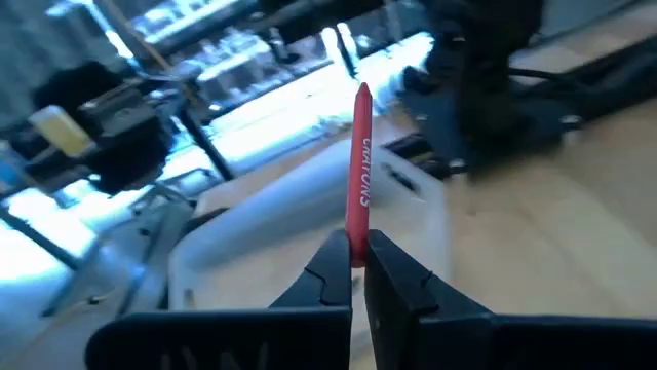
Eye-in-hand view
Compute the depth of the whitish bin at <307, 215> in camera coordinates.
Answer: 33cm
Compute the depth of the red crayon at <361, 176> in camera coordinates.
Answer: 11cm
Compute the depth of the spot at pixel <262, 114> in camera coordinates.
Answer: 280cm
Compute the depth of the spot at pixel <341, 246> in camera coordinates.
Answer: 9cm
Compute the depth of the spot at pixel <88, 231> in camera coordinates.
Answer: 268cm
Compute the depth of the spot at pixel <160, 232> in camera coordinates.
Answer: 224cm
